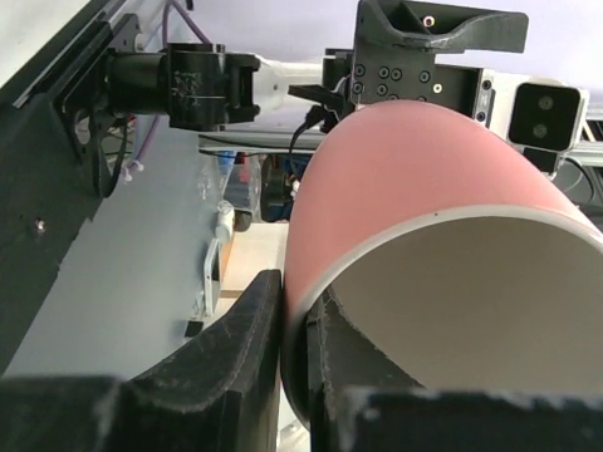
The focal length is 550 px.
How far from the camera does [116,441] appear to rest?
35 millimetres

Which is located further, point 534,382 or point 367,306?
point 367,306

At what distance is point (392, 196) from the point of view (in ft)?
0.374

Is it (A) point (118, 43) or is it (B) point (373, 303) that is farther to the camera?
(A) point (118, 43)

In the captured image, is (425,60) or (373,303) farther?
(425,60)

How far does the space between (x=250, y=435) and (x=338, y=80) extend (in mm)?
414

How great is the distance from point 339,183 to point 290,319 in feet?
0.121

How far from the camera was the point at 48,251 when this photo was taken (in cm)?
46.5

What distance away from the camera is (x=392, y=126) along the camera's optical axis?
0.485ft

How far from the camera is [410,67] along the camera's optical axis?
0.316 meters

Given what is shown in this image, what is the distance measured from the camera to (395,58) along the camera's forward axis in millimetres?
314

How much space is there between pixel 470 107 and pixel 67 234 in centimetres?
36.3

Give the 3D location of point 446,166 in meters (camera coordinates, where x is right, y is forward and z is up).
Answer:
(0.032, 0.119, 0.013)

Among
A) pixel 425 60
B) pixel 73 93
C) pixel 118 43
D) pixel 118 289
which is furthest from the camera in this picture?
pixel 118 289

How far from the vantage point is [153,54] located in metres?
0.538

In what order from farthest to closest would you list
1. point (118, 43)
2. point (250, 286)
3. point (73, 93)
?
point (118, 43) → point (73, 93) → point (250, 286)

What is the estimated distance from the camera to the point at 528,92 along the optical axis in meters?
0.344

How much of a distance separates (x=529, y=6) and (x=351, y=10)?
0.271 metres

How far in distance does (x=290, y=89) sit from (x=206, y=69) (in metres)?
0.101

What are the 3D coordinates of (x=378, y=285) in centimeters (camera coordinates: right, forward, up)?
(2.5, 17.6, -1.9)

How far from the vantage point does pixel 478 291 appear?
166 millimetres

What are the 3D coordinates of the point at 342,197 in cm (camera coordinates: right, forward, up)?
(1.0, 12.7, 0.7)

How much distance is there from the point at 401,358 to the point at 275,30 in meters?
0.745
